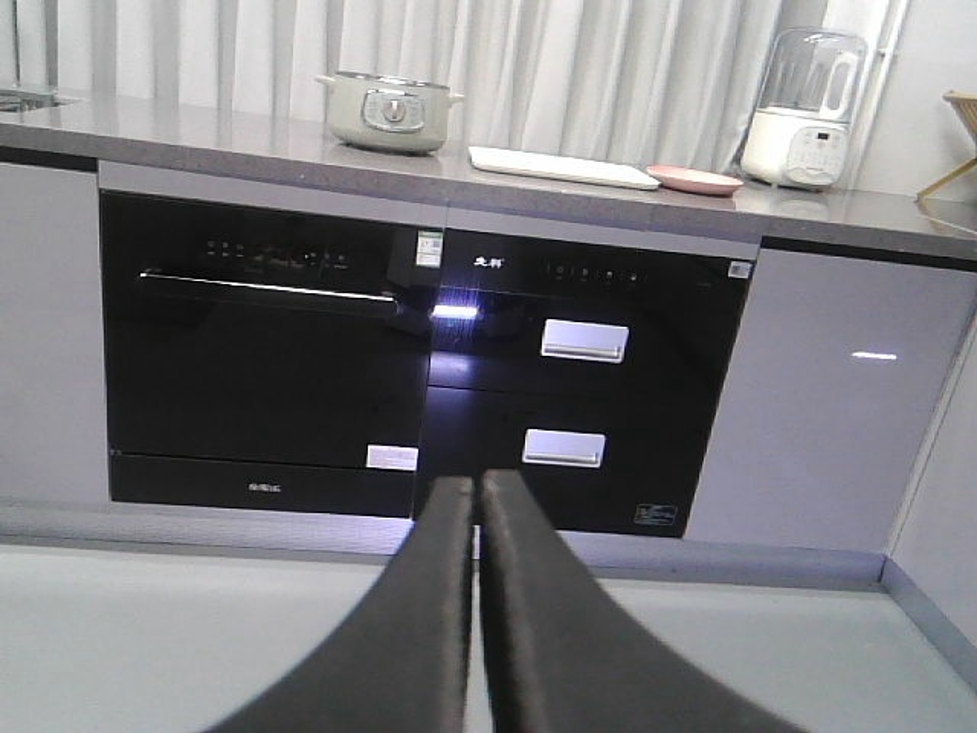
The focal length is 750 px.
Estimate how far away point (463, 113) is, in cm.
188.6
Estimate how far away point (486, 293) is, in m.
1.391
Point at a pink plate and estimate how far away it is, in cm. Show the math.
Location: (677, 176)
Edge pixels: (648, 172), (737, 189)
Span in the image = √((737 - 648)² + (189 - 172)²) = 91 px
True span ≈ 17.7 cm
Distance = focal length · true span / span in the image = 750 · 17.7 / 91 = 145.9 cm
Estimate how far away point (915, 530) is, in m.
1.614
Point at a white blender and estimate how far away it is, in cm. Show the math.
Location: (799, 129)
Edge pixels: (759, 99), (850, 117)
Span in the image = √((850 - 759)² + (117 - 99)²) = 93 px
True span ≈ 21.5 cm
Distance = focal length · true span / span in the image = 750 · 21.5 / 93 = 173.4 cm
